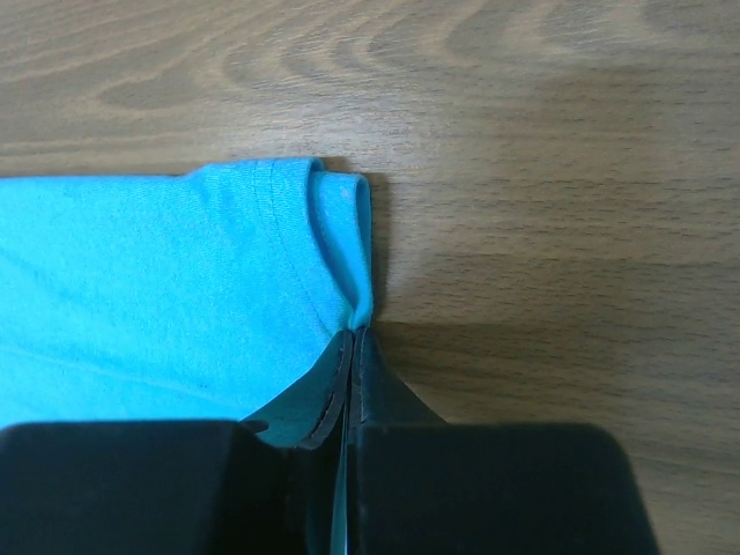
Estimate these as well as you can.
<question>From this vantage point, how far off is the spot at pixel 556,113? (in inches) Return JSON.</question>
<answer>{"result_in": 4.7}</answer>
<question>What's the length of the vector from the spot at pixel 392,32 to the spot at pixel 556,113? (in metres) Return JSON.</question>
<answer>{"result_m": 0.051}</answer>
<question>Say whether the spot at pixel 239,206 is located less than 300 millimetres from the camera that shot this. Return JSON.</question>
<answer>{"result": true}</answer>
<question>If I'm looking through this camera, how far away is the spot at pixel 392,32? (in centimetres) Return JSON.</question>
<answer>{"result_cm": 12.8}</answer>
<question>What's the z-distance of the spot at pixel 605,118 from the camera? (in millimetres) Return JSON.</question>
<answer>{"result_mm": 115}</answer>
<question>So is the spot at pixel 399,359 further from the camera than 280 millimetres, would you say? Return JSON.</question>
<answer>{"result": false}</answer>
